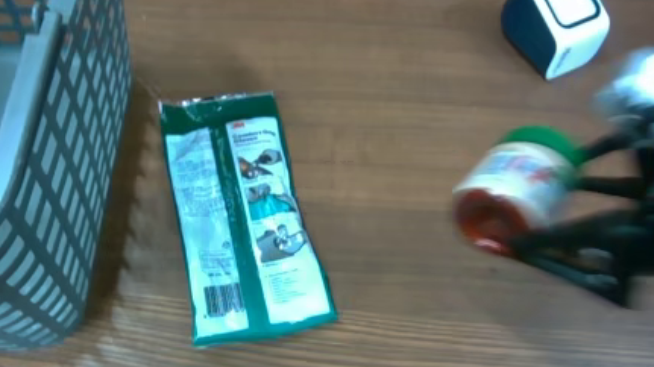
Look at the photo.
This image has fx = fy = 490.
Tell me how long the bottle is, end to end. Use cm.
Answer: Judging from the image, the bottle is about 10.0 cm long.
Ignore everything else; how wide is the bottle? Use cm.
Answer: The estimated width of the bottle is 6.3 cm.
In this picture, how far from the camera is the barcode? Use cm.
Answer: From where the picture was taken, the barcode is about 47.2 cm away.
Any idea how far the barcode at (222, 296) is from the bottle at (512, 191)? Use cm.
Answer: The real-world distance between the barcode at (222, 296) and the bottle at (512, 191) is approximately 26.5 cm.
